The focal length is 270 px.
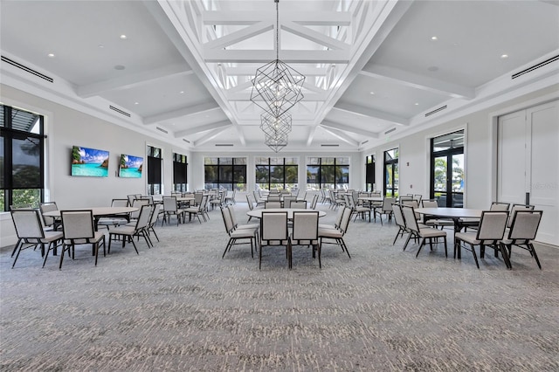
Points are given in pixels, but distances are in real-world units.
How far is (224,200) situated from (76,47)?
9102 millimetres

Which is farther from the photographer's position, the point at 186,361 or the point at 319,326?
the point at 319,326

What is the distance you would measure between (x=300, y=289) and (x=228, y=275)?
1.06 m

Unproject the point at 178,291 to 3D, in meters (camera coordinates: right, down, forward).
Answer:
(-1.18, 1.23, 3.22)

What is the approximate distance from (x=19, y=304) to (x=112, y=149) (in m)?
6.75

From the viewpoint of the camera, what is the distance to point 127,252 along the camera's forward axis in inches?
194

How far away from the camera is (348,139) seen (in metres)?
15.4

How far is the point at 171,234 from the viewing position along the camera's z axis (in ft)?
21.8

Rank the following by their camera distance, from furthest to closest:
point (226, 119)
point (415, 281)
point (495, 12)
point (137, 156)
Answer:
point (226, 119)
point (137, 156)
point (495, 12)
point (415, 281)

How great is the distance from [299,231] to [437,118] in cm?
717

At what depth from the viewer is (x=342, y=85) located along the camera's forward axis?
7.39 metres

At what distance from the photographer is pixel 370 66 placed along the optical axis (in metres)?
6.48

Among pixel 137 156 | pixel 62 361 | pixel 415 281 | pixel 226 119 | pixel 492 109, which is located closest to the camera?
pixel 62 361

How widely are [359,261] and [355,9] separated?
16.3 ft

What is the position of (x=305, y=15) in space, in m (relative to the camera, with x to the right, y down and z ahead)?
(0.52, -3.46, 5.57)

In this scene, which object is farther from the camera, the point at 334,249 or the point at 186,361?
the point at 334,249

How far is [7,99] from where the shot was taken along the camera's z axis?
527 centimetres

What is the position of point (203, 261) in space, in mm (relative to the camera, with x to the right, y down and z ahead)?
(-1208, 1208, 4395)

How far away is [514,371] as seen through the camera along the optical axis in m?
1.88

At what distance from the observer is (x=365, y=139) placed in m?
15.1

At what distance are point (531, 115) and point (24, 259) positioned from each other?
9.81 meters

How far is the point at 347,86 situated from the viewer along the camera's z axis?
748 cm

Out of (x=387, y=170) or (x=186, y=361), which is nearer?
(x=186, y=361)
